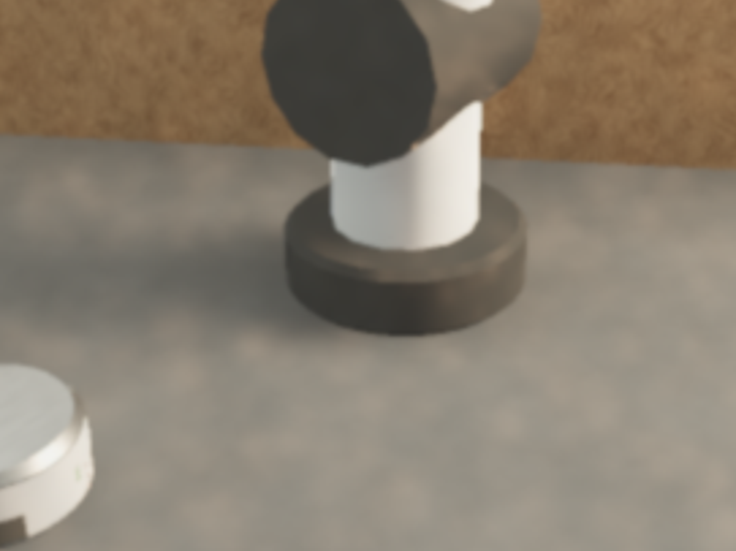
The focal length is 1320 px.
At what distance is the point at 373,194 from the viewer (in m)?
0.613

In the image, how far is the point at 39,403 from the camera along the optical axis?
0.514 m

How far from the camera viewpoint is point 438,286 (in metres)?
0.606

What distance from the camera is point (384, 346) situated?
2.016 ft

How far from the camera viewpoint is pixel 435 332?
0.619m

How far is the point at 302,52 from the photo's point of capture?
1.904 ft
